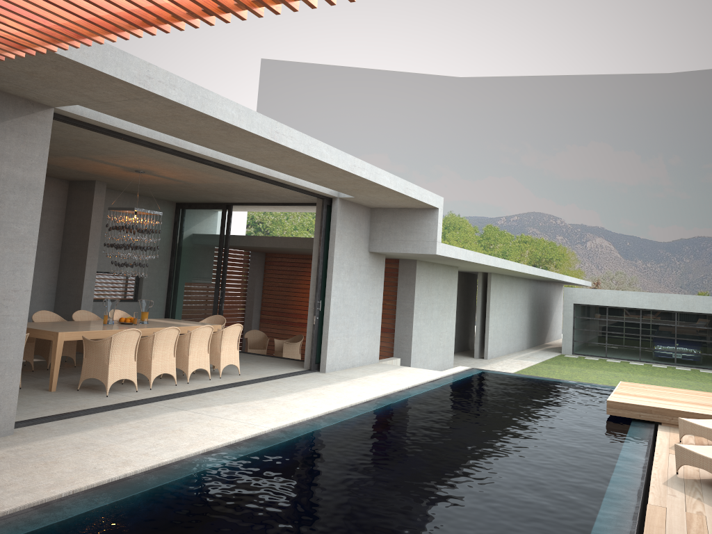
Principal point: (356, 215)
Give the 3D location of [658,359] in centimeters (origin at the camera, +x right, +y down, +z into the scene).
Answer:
(1189, 567, 2412)

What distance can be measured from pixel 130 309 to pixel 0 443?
25.8 ft

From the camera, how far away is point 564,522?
4.69 m

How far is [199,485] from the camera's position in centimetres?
494

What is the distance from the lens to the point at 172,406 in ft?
25.2

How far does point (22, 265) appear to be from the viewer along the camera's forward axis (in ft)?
19.8

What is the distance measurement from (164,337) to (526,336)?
20708 millimetres

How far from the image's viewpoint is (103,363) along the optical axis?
7960mm

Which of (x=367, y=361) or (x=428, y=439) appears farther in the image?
(x=367, y=361)

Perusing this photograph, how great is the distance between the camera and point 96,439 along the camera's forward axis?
19.7ft

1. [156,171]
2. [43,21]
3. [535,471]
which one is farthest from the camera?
[156,171]

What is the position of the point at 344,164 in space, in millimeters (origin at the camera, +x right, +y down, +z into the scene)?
(-163, -725, 8734)

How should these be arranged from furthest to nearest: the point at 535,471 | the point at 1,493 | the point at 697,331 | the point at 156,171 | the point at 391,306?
the point at 697,331 → the point at 391,306 → the point at 156,171 → the point at 535,471 → the point at 1,493

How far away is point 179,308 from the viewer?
46.3 ft

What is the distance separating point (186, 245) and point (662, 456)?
1062 centimetres

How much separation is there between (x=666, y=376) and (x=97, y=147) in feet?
62.6

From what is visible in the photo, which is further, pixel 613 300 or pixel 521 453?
pixel 613 300

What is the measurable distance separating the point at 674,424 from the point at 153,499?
23.7ft

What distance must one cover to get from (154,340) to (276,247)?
549cm

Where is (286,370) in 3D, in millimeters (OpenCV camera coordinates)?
(-1257, 2797, 11051)

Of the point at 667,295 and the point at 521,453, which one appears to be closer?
the point at 521,453

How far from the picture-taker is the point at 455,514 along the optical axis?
4.69 m

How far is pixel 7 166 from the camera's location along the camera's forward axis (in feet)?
19.3
